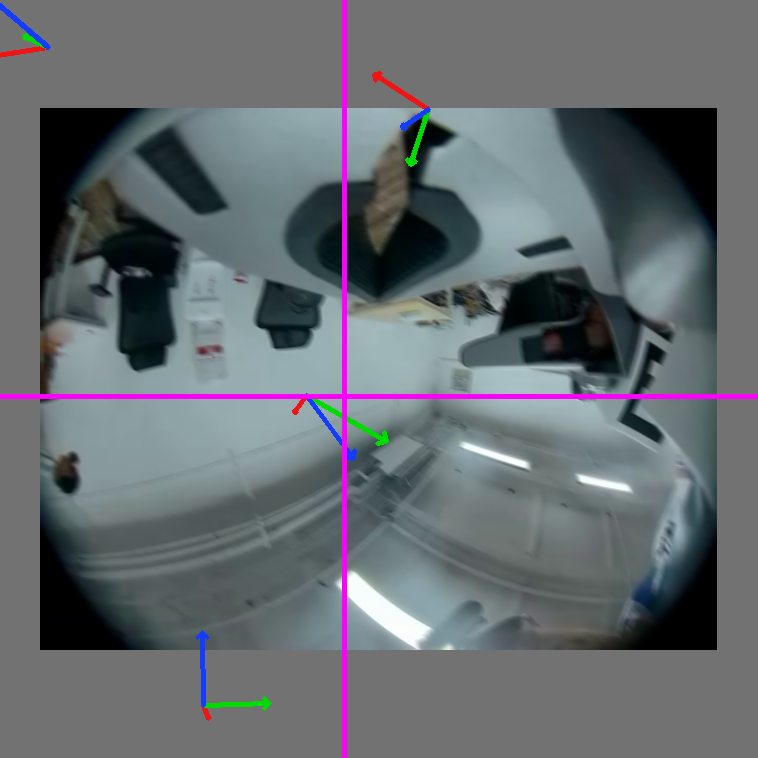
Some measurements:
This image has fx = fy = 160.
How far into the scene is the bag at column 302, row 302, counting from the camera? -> 3 feet.
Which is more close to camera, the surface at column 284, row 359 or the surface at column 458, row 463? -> The surface at column 284, row 359.
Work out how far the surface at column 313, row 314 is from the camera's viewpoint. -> 4 feet.
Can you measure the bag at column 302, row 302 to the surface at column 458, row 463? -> 11 feet.
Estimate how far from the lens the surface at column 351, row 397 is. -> 7 feet.
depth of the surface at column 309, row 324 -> 4 feet.
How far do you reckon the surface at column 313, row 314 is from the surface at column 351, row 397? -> 4 feet.
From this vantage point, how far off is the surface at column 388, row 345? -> 8 feet.
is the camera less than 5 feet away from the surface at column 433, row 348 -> No.
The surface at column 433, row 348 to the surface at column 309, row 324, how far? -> 10 feet.
